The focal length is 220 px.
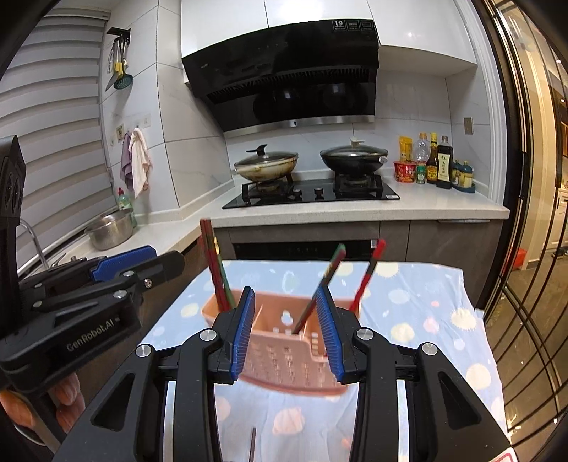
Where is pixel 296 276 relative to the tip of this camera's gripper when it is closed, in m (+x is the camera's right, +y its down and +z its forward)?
(0.025, 0.052, 0.392)

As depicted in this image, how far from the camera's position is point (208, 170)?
1.113m

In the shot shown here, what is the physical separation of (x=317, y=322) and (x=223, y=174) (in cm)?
120.5

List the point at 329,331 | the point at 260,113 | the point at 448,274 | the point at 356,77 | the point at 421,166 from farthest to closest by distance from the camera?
the point at 260,113
the point at 421,166
the point at 356,77
the point at 448,274
the point at 329,331

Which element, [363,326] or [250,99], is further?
[250,99]

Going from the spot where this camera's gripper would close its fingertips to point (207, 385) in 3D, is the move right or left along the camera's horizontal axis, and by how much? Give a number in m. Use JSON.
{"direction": "left", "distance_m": 0.026}

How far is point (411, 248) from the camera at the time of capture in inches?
29.75

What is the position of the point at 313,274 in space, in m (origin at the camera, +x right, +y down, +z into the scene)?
(0.067, 0.086, 0.520)

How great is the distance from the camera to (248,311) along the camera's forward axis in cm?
10.1

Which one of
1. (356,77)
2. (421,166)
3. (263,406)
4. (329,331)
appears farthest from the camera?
(421,166)

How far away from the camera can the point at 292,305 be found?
26.8 centimetres

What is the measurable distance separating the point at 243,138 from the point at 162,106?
2.019 ft

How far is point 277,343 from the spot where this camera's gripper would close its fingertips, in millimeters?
111

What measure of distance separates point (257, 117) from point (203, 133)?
315mm

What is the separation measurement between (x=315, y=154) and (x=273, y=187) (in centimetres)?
37.8

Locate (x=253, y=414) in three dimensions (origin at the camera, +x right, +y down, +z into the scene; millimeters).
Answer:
(-45, 248, 236)

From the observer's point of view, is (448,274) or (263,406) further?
(448,274)

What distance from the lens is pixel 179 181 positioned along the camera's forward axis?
2.881 feet

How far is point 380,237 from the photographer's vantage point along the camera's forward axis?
2.511 ft

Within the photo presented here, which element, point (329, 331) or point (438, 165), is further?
point (438, 165)

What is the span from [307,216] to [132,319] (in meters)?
0.727

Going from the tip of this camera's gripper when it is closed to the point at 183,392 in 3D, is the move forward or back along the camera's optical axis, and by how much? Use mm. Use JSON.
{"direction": "back", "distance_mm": 80}

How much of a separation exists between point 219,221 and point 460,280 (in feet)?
2.782

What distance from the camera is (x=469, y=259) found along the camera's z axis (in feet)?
2.336

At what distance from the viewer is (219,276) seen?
277mm

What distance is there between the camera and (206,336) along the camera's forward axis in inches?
2.96

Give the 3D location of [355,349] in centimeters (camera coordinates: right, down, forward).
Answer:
(2.7, 4.2, 7.3)
